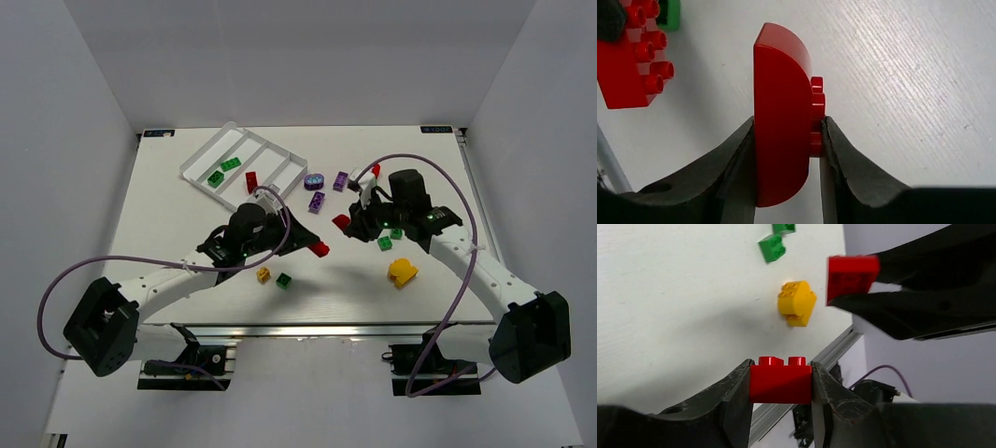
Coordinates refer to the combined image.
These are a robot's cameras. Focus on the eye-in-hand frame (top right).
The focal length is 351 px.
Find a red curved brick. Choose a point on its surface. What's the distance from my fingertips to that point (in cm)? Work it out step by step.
Where the fingertips would meet: at (791, 124), depth ≈ 14.9 cm
Red curved brick: at (781, 117), depth ≈ 11.7 cm
Forward = object depth − fingertip depth = 11.7 − 14.9 = -3.2 cm
Right of the fingertips ≈ -0.2 cm
Down from the fingertips ≈ -0.6 cm
Total distance = √(forward² + right² + down²) = √((-3.2)² + (-0.2)² + (-0.6)²) = 3.3 cm
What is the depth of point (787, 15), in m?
0.318
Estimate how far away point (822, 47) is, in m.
0.312
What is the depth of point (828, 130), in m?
0.125
